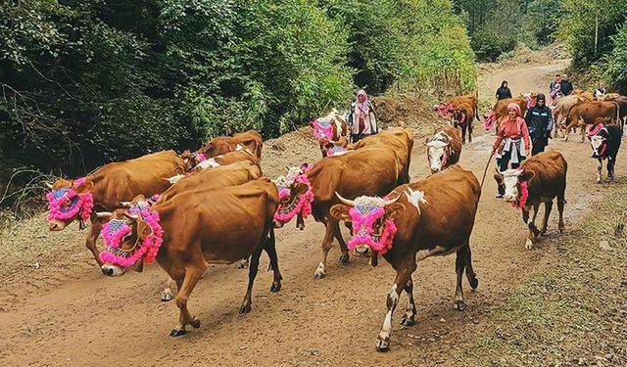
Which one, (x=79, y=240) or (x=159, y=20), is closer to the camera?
(x=79, y=240)

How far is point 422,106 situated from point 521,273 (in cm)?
1796

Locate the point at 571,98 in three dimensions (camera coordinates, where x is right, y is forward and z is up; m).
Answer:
(9.64, 22.50, 3.18)

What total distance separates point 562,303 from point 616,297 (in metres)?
0.82

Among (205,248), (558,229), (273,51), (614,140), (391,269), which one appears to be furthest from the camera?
(273,51)

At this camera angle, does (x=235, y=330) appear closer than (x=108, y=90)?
Yes

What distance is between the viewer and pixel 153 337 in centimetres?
728

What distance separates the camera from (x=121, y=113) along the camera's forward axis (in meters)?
16.2

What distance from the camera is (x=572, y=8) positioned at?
39.0 metres

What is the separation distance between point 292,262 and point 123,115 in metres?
8.59

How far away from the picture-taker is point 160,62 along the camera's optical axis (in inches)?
712

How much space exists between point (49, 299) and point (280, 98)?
14260 mm

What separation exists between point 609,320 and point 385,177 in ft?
13.6

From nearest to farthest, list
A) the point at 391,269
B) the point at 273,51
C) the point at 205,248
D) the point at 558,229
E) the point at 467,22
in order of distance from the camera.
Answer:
the point at 205,248, the point at 391,269, the point at 558,229, the point at 273,51, the point at 467,22

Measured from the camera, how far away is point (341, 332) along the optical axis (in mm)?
7117

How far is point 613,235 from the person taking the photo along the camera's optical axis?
9992mm

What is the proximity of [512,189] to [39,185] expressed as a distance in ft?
36.1

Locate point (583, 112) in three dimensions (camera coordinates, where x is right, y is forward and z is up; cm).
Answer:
(863, 1928, 229)

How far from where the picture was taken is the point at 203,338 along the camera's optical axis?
7152mm

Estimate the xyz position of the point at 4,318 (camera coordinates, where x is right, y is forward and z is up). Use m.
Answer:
(-4.20, 8.19, -1.84)

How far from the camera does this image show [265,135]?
2148 centimetres

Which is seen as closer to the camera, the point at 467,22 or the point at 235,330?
the point at 235,330

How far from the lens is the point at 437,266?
919cm
